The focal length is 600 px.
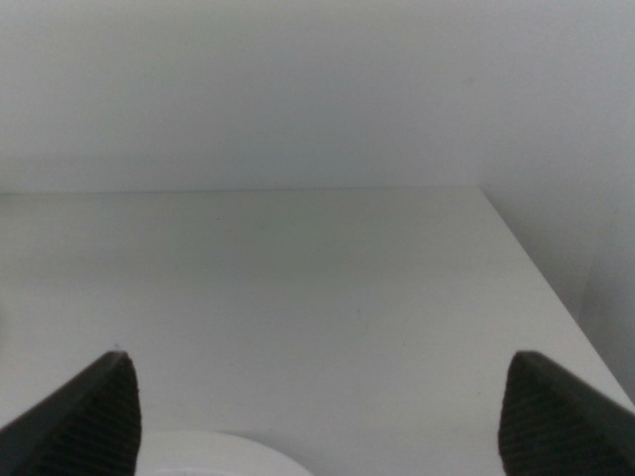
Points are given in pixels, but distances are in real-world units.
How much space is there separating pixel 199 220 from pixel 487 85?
313 mm

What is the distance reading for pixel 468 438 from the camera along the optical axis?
0.34 metres

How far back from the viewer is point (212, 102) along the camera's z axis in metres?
0.59

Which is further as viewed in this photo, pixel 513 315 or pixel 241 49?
pixel 241 49

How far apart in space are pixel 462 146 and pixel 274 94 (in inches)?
7.93

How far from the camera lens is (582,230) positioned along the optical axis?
0.68 metres

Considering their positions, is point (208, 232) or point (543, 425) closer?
point (543, 425)

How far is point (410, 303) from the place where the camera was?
45.4cm

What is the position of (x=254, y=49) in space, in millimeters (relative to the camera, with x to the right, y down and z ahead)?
(-60, -181, 572)

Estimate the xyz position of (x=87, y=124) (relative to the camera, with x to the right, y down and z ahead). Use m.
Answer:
(-0.233, -0.115, 0.597)

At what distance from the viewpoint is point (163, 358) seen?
15.30 inches

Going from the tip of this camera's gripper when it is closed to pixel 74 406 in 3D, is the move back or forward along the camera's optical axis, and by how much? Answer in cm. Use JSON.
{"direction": "back", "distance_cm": 2.9}

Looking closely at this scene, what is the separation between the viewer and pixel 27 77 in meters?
0.57

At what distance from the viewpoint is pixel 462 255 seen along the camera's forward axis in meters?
0.52

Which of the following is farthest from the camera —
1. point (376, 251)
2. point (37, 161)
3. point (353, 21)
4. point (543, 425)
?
point (37, 161)

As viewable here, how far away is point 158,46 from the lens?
0.57 m

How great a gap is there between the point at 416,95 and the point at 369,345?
0.975 feet

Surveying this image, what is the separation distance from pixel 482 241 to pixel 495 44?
193 mm

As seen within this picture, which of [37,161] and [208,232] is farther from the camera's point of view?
[37,161]

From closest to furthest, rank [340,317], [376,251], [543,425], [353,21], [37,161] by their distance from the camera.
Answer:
[543,425] < [340,317] < [376,251] < [353,21] < [37,161]

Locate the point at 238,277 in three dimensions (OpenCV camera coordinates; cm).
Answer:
(-6.4, 3.2, 48.4)

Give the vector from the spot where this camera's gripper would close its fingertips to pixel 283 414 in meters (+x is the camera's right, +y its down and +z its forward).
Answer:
(-0.020, 0.070, 0.228)

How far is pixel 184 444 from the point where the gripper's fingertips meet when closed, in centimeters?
21.5

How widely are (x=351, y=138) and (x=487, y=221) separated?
0.16m

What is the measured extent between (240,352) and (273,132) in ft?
0.93

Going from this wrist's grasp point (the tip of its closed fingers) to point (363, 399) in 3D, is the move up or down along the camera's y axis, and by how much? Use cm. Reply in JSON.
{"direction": "down", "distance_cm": 6.4}

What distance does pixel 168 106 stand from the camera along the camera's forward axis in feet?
1.94
